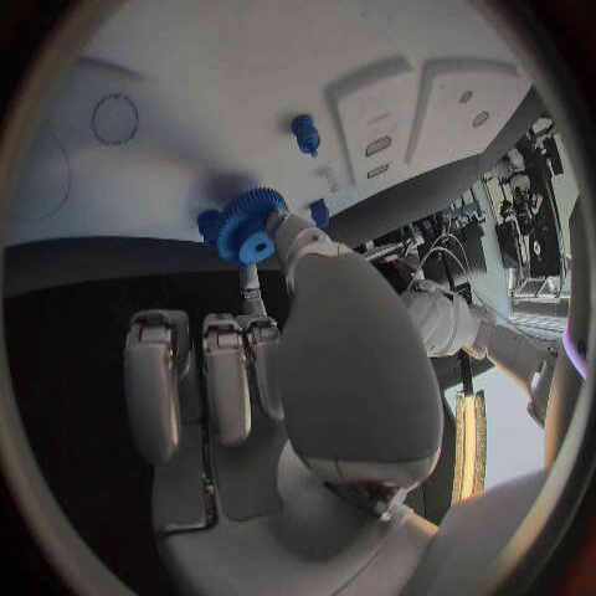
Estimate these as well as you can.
Prompt: What distance is the spot at pixel <188, 184> from the camera at?
Response: about 9.2 centimeters

Prompt: What distance is the spot at pixel <201, 132> from the camera at?
Response: about 6.5 centimeters

Prompt: What distance is the spot at pixel <272, 114> from the camera at?
Response: about 7.3 centimeters

Prompt: What distance is the spot at pixel <304, 127> from the camera at?
Response: about 8.2 centimeters

Prompt: What distance is the spot at pixel <183, 227> from the camera at?
Response: about 13.1 centimeters

Prompt: What distance is the spot at pixel <163, 224> from the camera at?
Response: about 11.1 centimeters

